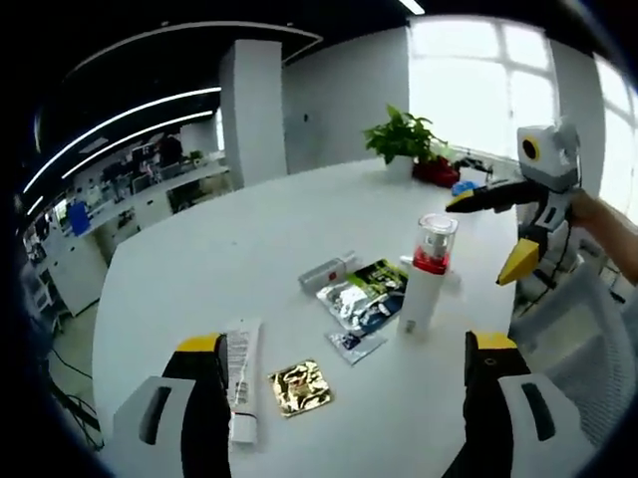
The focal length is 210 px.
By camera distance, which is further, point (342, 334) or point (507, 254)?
point (507, 254)

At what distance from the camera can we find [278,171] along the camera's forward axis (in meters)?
2.75

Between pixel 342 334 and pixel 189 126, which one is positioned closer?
pixel 342 334

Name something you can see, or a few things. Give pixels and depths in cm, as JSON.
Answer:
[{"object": "white table", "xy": [199, 269], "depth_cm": 39.8}, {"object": "pump bottle", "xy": [424, 274], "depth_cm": 19.8}, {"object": "gold foil packet", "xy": [298, 384], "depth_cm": 20.3}, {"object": "black-and-green sachet", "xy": [366, 297], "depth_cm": 32.2}, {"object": "white tube", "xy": [243, 377], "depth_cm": 18.3}, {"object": "small silver container", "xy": [326, 271], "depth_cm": 35.0}]

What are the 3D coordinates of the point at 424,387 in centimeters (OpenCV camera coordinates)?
(9.7, 16.5, 19.1)

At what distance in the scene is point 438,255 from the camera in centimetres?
18.6

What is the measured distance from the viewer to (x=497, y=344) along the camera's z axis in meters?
0.07

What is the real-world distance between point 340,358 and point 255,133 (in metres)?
2.73

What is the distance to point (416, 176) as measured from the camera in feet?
3.39

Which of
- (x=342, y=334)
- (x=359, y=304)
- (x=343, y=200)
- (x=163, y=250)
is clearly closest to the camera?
(x=342, y=334)

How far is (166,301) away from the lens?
1.007 ft

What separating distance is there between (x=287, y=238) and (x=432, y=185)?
739 mm

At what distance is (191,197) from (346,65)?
113.78 inches

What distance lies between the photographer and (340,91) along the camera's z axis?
7.432 ft

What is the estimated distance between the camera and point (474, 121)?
1553 millimetres

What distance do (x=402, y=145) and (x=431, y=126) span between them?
5.027 feet

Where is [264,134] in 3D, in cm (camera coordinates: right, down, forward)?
(-97.1, -142.8, 233.2)

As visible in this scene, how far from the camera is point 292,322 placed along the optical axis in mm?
288
